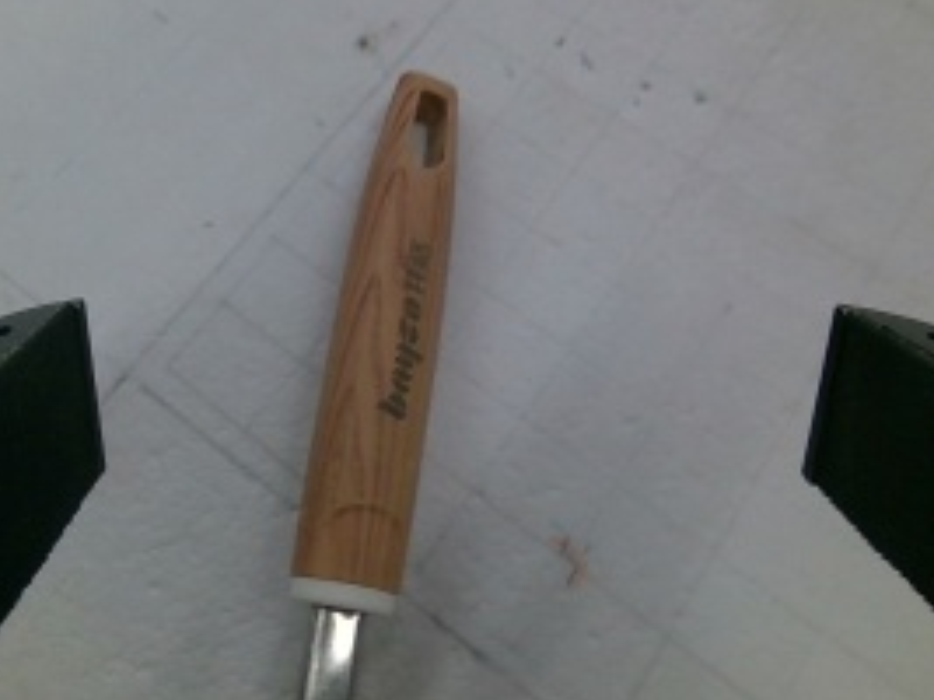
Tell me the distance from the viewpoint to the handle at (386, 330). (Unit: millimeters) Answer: Looks like 154 mm.
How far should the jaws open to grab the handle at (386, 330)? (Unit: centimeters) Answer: My estimate is 2.1 cm.
